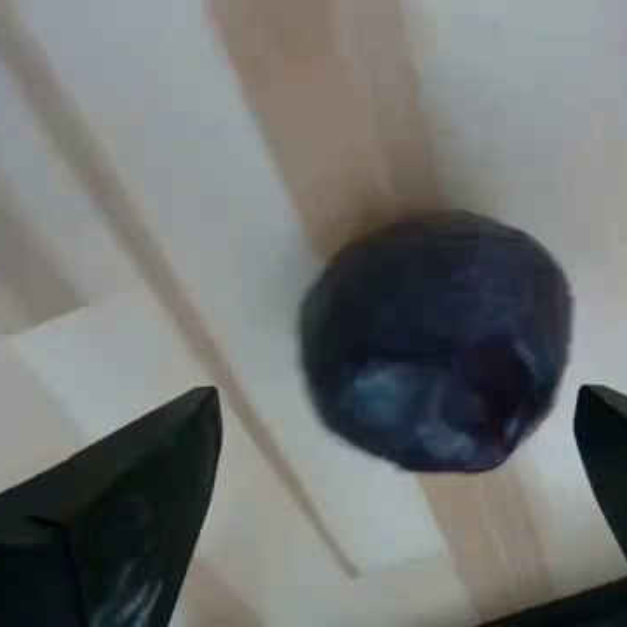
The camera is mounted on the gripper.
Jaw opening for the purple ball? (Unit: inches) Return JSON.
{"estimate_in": 2.3}

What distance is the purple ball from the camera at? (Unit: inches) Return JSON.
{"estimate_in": 4.3}

